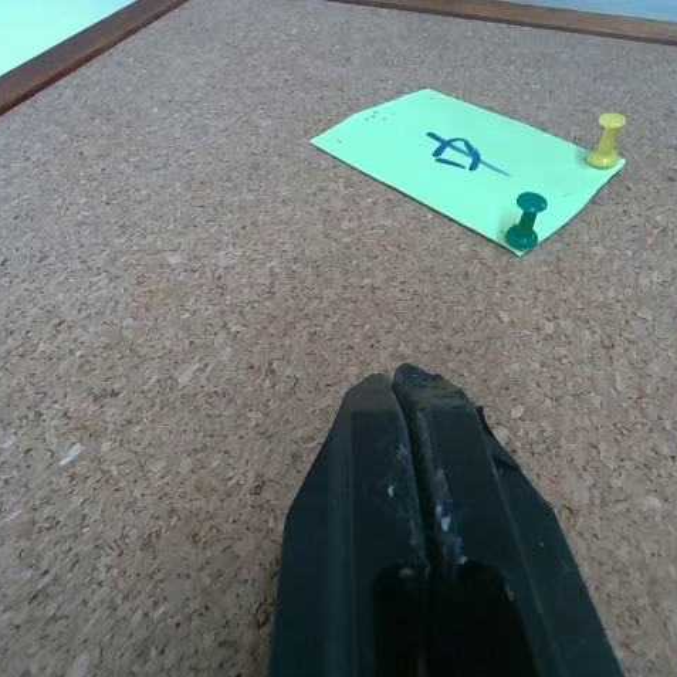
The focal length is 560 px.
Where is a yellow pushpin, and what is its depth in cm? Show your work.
Location: (606, 138)
Opposite edges: (600, 167), (616, 113)
Size in pixels = √((616 − 600)² + (167 − 113)²) = 56 px
Actual size ≈ 1.4 cm
Depth = focal length × actual size ÷ size in pixels = 560 × 1.4 ÷ 56 = 14.0 cm
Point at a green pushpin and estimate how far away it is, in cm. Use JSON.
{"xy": [523, 229], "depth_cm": 13.5}
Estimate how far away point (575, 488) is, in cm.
9.6
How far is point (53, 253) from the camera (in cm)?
13.8
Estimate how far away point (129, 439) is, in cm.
10.3
